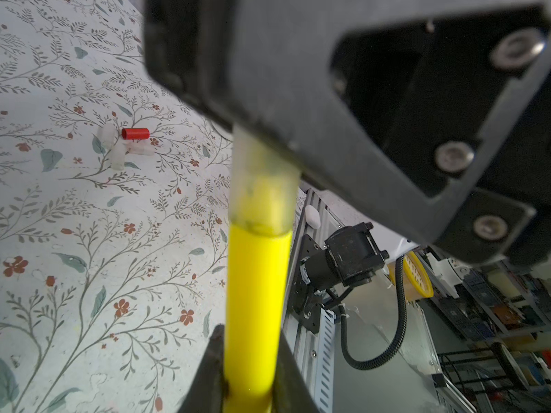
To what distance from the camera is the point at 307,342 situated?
39.3 centimetres

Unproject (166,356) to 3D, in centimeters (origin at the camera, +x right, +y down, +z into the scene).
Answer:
(-11.6, 14.8, 23.5)

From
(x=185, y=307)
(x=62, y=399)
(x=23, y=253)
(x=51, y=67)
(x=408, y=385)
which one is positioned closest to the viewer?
(x=62, y=399)

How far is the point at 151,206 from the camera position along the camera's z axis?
30.7 centimetres

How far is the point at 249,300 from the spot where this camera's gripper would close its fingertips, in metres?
0.045

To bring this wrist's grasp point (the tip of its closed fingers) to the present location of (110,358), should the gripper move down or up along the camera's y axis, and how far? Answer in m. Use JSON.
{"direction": "down", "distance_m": 0.083}

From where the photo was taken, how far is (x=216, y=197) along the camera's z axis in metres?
0.411

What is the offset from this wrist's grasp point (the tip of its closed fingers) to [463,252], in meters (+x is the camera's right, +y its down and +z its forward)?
(0.066, -0.038, -0.020)

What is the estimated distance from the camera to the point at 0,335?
0.514 feet

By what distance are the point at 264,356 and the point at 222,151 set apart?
0.476 m

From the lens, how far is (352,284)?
394 millimetres

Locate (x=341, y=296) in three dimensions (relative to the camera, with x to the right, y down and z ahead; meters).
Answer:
(0.128, 0.170, 0.487)

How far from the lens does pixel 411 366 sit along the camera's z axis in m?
0.602

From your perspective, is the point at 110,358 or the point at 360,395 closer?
the point at 110,358

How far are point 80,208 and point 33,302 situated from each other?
0.099 meters

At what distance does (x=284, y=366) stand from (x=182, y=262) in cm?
26.6

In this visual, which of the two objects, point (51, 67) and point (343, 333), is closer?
point (51, 67)

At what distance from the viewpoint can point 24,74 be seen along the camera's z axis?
0.865ft

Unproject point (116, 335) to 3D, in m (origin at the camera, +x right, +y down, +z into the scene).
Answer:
(-0.156, 0.118, 0.212)

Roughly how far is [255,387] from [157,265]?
0.253m

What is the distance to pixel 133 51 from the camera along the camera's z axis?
449 mm

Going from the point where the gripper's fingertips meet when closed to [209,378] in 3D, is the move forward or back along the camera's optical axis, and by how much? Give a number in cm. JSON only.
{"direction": "back", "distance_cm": 3.0}

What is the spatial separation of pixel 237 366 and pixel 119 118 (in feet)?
1.326

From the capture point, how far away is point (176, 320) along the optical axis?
0.260 m

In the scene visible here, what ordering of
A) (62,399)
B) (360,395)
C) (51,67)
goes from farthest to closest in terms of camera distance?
1. (360,395)
2. (51,67)
3. (62,399)

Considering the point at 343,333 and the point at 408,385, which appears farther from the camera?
the point at 408,385

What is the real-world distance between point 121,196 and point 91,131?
0.102m
